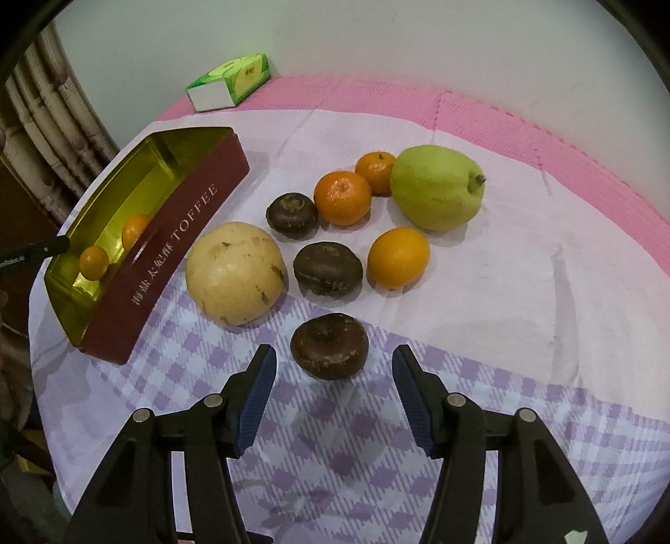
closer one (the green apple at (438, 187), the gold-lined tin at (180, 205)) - The green apple
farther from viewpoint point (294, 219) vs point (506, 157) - Point (506, 157)
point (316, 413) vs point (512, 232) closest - Point (316, 413)
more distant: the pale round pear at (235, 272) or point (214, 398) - The pale round pear at (235, 272)
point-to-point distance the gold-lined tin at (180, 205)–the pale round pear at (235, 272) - 96 mm
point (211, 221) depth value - 207 mm
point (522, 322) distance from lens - 144 mm
